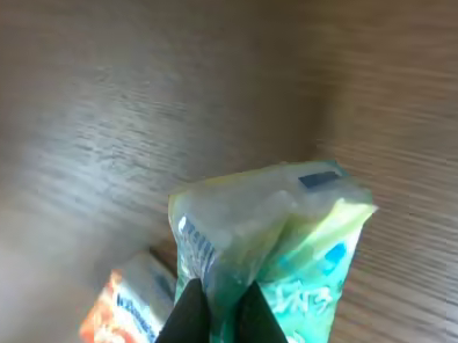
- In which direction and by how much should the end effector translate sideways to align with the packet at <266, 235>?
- Maybe 1.1 centimetres to the right.
